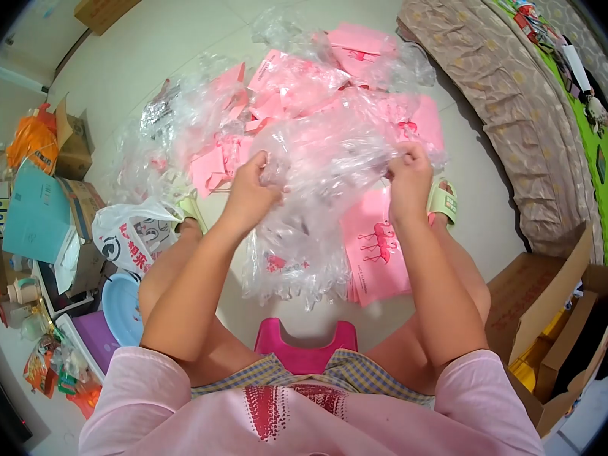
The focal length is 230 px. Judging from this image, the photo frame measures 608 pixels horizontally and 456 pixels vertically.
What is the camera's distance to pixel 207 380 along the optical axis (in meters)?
0.30

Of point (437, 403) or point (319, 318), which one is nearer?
point (437, 403)

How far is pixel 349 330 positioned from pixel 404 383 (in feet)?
1.35

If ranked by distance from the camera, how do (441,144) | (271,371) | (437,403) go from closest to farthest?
(437,403)
(271,371)
(441,144)

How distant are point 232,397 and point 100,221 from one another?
78.2 centimetres

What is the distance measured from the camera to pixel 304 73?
1.924ft

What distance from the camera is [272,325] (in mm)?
696

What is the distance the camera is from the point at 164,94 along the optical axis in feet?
2.32

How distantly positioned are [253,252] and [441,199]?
0.60 m

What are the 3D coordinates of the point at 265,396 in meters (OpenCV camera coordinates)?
(-0.043, 0.183, 0.203)

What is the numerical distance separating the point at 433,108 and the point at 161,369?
41.07 inches

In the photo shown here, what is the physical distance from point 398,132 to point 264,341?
796 mm

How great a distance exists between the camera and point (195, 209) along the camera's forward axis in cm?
70.2

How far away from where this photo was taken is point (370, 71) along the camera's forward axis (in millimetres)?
629

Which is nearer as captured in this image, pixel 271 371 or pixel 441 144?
pixel 271 371

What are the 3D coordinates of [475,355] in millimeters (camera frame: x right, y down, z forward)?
(206, 155, 193)

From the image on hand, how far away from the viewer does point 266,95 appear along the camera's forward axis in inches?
24.51

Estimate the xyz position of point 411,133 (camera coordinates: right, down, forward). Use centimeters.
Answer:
(37.5, -33.0, 70.8)

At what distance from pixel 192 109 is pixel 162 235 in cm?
46.2

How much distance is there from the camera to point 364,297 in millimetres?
715

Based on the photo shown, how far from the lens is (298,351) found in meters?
0.56

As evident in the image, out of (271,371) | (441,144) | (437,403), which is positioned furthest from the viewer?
(441,144)
